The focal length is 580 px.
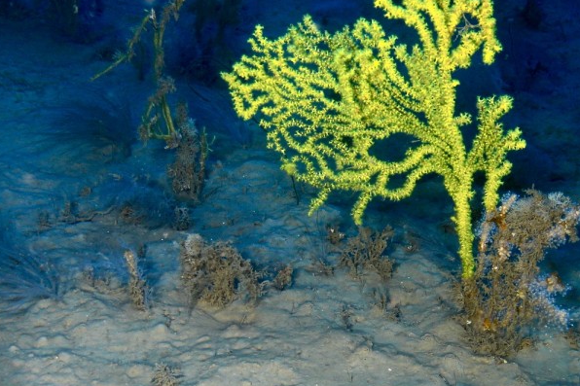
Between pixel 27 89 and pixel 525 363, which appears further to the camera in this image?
pixel 27 89

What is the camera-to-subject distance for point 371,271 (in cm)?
507

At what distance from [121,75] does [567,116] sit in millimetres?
6775

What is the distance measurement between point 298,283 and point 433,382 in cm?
139

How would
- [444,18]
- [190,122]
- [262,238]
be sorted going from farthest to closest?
[190,122] → [262,238] → [444,18]

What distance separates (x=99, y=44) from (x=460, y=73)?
5.96 metres

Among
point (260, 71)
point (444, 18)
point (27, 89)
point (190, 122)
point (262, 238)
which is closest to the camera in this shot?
point (444, 18)

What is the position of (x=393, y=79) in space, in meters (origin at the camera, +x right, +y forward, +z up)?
(0.74, 4.10, 0.82)

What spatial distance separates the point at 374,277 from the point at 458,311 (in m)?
0.77

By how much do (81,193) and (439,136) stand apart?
12.3 feet

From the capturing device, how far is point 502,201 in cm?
406

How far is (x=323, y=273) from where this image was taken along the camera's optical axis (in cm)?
502

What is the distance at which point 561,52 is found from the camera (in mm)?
10072

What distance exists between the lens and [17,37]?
9659 mm

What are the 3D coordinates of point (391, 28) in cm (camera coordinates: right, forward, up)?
(183, 1029, 297)

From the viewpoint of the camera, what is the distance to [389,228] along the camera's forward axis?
527cm

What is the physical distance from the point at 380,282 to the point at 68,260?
267 centimetres

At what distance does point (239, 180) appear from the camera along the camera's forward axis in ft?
21.6

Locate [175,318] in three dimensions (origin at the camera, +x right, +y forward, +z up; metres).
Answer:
(-0.88, 4.50, -0.97)

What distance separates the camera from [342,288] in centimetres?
489

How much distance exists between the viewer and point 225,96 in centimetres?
857

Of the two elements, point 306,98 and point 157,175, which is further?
point 157,175

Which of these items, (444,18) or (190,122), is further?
(190,122)
